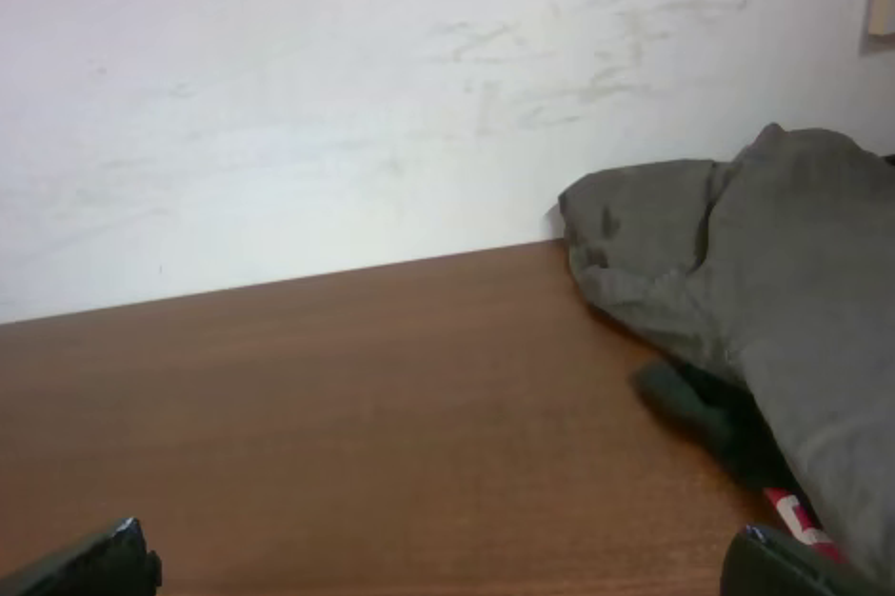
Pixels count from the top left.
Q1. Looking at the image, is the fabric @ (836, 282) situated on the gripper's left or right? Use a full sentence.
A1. Horizontally, the fabric @ (836, 282) is offset from the gripper to the right.

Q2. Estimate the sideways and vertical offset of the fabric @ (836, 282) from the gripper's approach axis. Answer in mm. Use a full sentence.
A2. Aligning the claw with the fabric @ (836, 282) in the gripper frame takes 236 millimeters right and 57 millimeters down.

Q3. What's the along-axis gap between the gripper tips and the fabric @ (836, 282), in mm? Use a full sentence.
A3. Moving straight along its axis, the tool tip reaches the level of the fabric @ (836, 282) after 272 millimeters.

